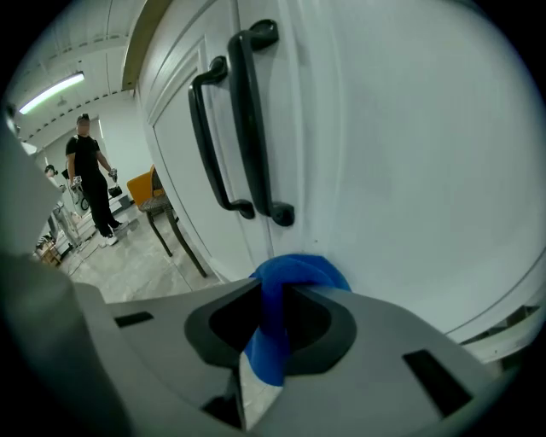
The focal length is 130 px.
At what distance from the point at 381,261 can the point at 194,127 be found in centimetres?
14.1

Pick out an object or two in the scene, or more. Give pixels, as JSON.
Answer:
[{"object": "white cabinet door", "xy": [409, 171]}]

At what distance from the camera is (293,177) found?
71 mm

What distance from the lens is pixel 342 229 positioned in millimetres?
72

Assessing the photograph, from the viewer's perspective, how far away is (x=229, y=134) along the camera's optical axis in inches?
3.13

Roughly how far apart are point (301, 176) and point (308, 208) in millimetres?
20

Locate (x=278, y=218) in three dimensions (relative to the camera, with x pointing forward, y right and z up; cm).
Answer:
(8.5, 0.3, -0.3)

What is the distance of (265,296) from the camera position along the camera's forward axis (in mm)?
91

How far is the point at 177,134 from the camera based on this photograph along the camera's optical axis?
121 millimetres

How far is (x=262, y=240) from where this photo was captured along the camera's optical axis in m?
0.126

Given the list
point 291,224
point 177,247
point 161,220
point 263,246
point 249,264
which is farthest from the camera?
point 161,220

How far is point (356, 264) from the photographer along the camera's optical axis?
0.260 ft

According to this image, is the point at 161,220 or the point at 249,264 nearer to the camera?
the point at 249,264

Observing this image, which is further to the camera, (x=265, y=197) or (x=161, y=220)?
(x=161, y=220)

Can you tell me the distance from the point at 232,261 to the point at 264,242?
5.79 inches

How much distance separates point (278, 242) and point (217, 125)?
0.107 metres

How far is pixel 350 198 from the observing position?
2.38 inches

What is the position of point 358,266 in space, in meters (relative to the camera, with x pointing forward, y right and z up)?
(0.079, 0.060, -0.038)
